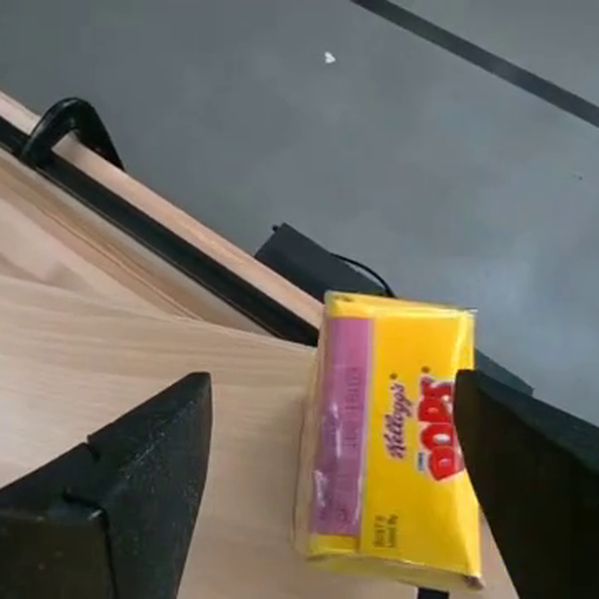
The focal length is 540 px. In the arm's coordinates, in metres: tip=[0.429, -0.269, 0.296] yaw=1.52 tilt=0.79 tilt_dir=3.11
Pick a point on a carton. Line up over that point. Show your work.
Carton: at (391, 436)
Where the gripper would land: (333, 421)
Gap right in the picture ≈ 0.014 m
Gap up in the picture ≈ -0.004 m
Picture right, in the arm's axes = (cos(yaw), sin(yaw)) = (cos(1.52), sin(1.52)) = (0.051, 0.999)
Picture up, in the arm's axes = (-sin(yaw), cos(yaw)) = (-0.999, 0.051)
Move = gap right · picture right + gap up · picture up = 0.014 · (0.051, 0.999) + (-0.004) · (-0.999, 0.051) = (0.005, 0.014) m
Goal = tip + move = (0.429, -0.269) + (0.005, 0.014) = (0.434, -0.255) m
Distance to move = √(0.005² + 0.014²) = 0.015 m
Lined up already (within 0.02 m)? 0.015 < 0.02, so yes
